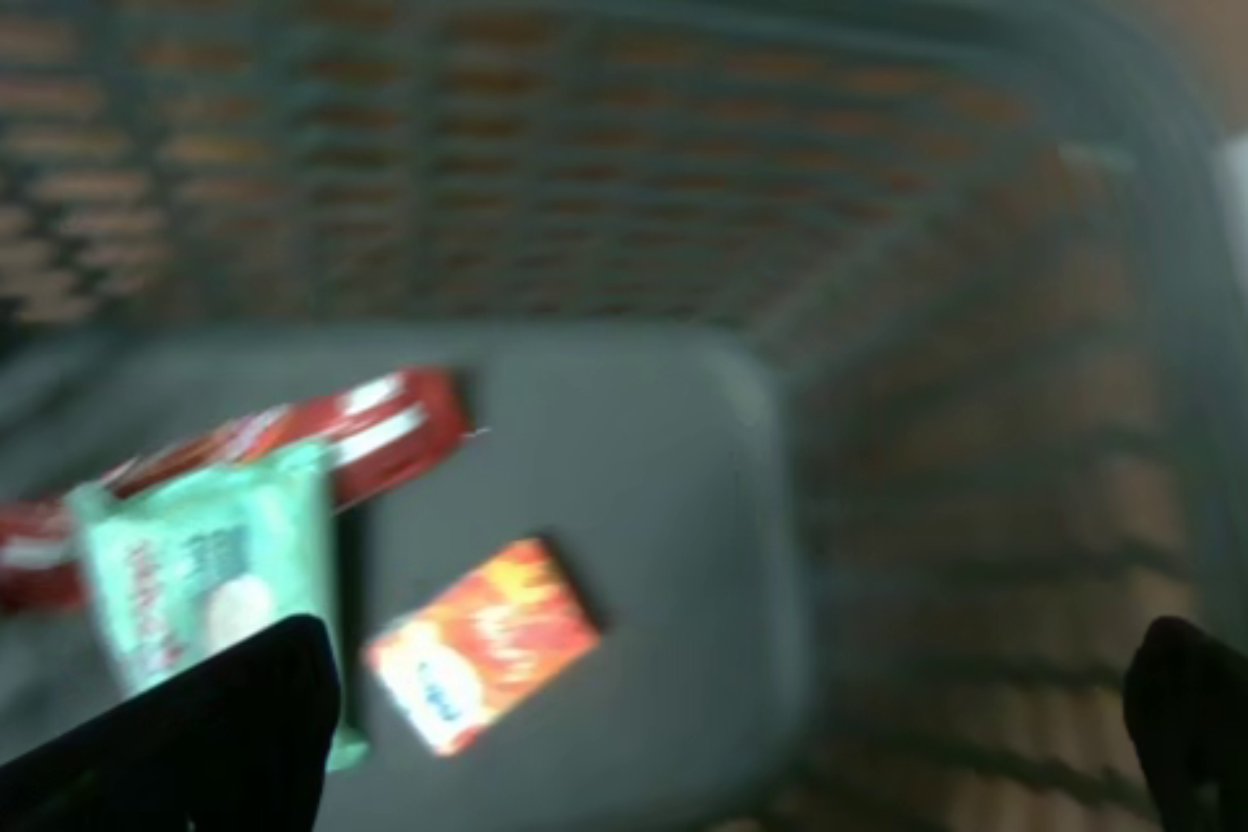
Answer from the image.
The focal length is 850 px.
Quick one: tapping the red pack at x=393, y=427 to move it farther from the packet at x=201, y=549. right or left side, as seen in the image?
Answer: left
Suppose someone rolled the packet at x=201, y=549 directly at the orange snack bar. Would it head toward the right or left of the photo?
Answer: right
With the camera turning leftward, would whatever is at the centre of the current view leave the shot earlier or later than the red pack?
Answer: earlier
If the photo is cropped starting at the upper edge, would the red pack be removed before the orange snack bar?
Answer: yes
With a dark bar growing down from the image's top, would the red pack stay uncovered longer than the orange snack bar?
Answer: no
